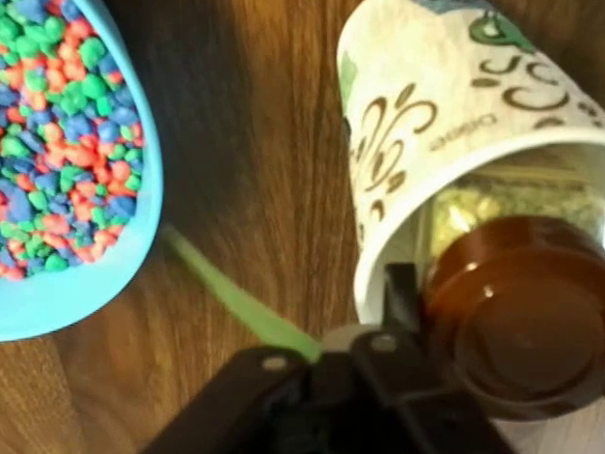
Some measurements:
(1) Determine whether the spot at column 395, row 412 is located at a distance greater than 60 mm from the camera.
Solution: Yes.
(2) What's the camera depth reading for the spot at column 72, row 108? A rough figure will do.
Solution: Approximately 241 mm.
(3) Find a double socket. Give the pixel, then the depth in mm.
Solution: This image doesn't seem to have a double socket in it.
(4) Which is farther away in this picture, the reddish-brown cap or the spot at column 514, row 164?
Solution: The spot at column 514, row 164.
